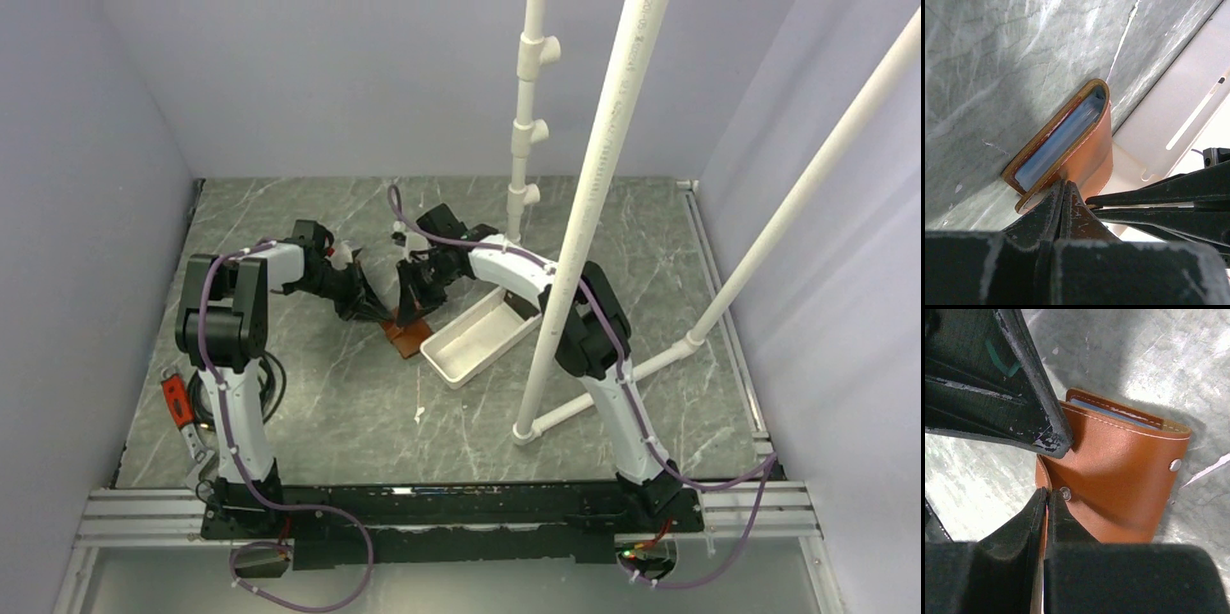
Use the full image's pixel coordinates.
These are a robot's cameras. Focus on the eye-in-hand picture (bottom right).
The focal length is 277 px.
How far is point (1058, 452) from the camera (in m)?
0.141
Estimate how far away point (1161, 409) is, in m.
0.130
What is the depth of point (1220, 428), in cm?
11.6
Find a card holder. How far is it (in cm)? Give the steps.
Location: (1122, 480)
Endpoints: (1065, 455), (1170, 493)
Size in the image = sqrt((1170 - 1065)^2 + (493 - 455)^2) = 112 px
Physical size: about 5.6 cm
Distance = focal length * physical size / size in the image = 277 * 5.6 / 112 = 13.8 cm
